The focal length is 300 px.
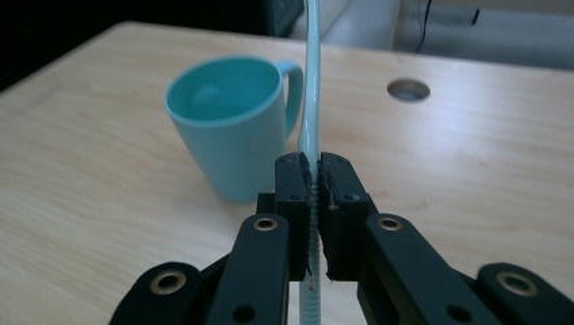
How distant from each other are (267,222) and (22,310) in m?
0.257

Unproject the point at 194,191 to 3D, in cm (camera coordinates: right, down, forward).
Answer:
(-8.7, 2.8, 27.8)

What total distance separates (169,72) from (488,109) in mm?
416

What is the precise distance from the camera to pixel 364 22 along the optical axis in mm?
2026

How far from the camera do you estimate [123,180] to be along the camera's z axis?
29.5 centimetres

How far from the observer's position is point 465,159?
275 mm

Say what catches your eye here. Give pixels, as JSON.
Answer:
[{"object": "toothbrush handle", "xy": [309, 114]}, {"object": "mug", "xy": [225, 122]}]

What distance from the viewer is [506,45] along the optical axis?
64.32 inches

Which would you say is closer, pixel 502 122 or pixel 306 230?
pixel 306 230

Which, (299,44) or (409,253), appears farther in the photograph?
(299,44)

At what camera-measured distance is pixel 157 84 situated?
1.358ft

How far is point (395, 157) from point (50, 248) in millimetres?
319

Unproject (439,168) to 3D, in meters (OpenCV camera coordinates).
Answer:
(0.141, 0.006, 0.270)

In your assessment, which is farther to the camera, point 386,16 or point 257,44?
point 386,16

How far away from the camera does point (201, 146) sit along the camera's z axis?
0.210m

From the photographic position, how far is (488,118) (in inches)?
12.16

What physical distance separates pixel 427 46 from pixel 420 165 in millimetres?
1714

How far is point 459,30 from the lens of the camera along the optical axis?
1.786 m
